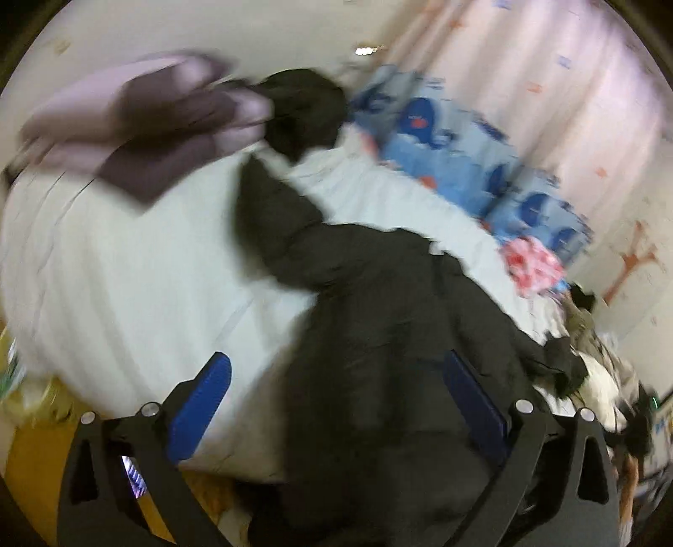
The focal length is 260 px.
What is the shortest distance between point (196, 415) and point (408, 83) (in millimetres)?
1305

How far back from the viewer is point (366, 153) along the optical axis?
1.032 m

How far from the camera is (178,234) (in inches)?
9.63

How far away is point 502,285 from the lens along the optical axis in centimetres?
83.4

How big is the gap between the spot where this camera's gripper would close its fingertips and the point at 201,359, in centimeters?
17.6

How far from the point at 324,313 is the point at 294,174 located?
482 mm

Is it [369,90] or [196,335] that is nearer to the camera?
[196,335]

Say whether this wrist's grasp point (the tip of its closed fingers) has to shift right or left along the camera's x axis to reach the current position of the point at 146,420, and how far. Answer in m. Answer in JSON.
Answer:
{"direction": "left", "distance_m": 0.058}

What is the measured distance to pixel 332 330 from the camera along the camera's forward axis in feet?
1.068

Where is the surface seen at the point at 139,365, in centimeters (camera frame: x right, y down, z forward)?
(-19.2, 8.3, 18.8)

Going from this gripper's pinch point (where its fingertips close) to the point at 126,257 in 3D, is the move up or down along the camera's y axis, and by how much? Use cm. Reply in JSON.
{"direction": "up", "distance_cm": 5.8}

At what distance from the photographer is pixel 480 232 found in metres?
1.036

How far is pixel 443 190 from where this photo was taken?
1.137 meters

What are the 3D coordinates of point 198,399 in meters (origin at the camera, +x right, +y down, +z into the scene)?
(-0.050, 0.043, 0.077)

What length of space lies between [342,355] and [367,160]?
3.065 ft

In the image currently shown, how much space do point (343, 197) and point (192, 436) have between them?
2.379ft

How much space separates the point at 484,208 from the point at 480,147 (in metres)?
0.327

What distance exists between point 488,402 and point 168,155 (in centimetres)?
35.2

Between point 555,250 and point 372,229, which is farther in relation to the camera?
point 555,250

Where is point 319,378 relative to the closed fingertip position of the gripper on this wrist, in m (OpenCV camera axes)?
(-0.019, 0.071, 0.135)

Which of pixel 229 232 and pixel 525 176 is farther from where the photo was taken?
pixel 525 176

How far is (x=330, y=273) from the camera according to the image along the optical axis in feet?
1.366

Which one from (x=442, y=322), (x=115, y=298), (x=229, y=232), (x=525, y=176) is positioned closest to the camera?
(x=115, y=298)

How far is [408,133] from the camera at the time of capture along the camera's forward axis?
3.328 ft

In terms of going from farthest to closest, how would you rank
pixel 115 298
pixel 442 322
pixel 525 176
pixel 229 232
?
1. pixel 525 176
2. pixel 442 322
3. pixel 229 232
4. pixel 115 298

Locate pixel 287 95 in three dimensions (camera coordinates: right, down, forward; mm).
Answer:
(-145, -539, 610)

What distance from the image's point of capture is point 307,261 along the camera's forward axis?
1.324 ft
